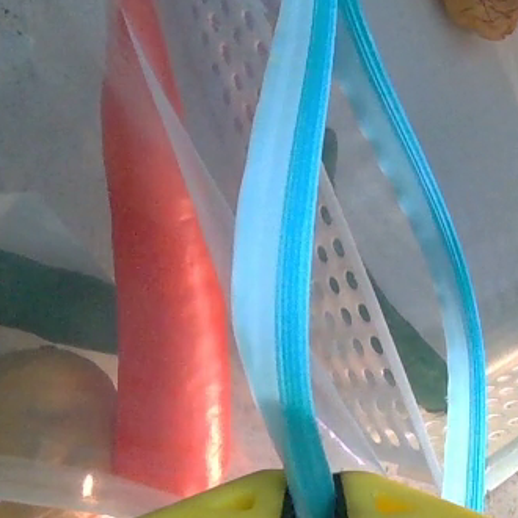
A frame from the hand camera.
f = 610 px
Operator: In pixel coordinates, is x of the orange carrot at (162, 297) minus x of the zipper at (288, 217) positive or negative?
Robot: negative
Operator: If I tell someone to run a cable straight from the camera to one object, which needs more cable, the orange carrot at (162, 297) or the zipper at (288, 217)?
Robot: the orange carrot
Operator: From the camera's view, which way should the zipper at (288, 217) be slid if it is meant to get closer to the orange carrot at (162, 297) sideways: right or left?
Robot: left
